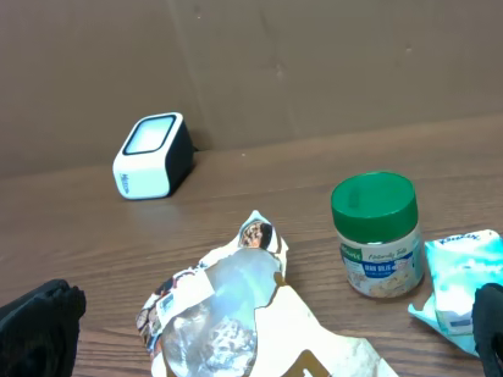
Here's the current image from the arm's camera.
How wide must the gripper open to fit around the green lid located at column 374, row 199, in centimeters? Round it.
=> 6cm.
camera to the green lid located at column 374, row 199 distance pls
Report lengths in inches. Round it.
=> 12in.
